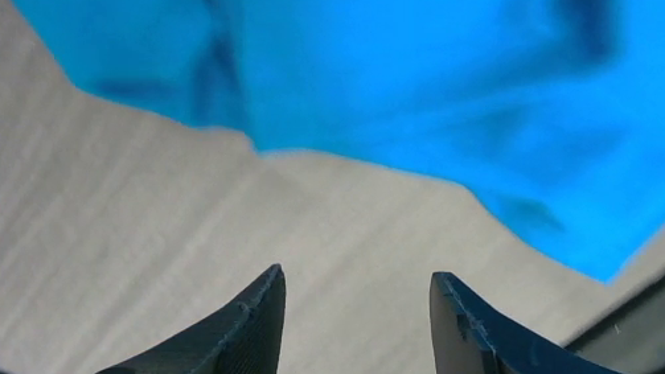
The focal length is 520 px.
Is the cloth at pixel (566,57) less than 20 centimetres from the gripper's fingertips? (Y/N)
Y
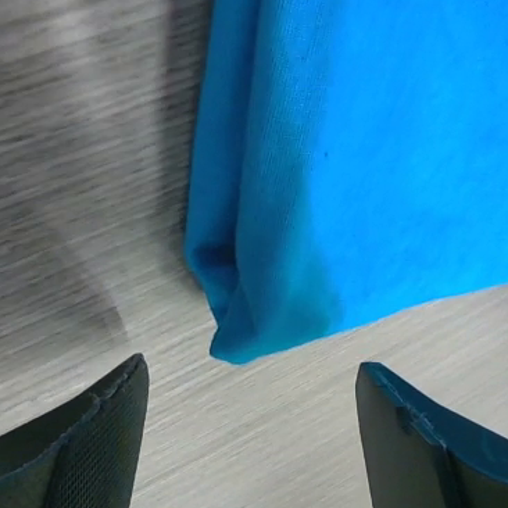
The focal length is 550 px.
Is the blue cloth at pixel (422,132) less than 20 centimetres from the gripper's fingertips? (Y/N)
Y
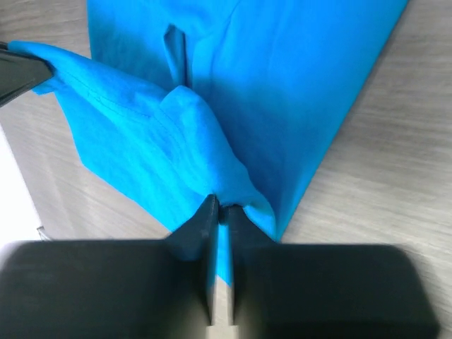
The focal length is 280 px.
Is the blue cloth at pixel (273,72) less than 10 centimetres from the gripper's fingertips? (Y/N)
Y
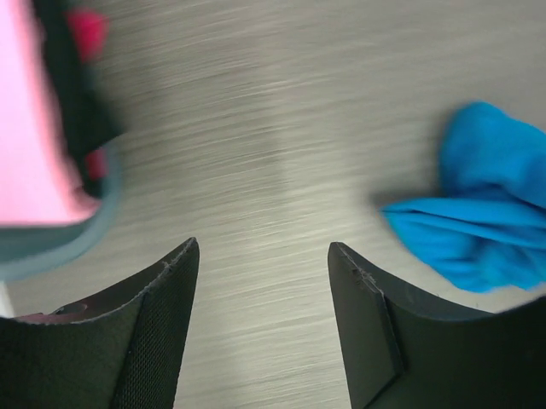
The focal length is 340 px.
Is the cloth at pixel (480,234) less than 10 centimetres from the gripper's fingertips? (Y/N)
N
